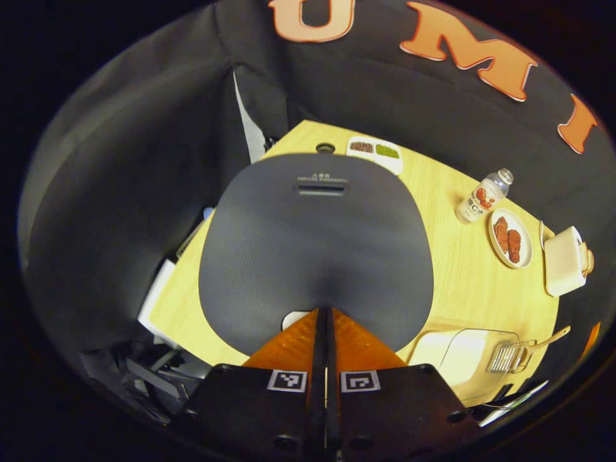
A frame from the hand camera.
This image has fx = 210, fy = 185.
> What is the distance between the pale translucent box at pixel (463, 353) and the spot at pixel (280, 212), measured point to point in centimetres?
44.0cm
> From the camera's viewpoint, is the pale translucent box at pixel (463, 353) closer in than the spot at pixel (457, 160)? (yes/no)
Yes
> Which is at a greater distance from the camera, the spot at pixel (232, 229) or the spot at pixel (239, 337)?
The spot at pixel (232, 229)
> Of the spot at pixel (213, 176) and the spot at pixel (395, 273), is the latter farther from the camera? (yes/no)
No
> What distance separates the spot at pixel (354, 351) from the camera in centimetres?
8.5cm
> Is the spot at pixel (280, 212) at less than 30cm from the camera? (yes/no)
Yes
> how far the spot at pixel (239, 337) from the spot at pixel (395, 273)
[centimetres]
14.2cm
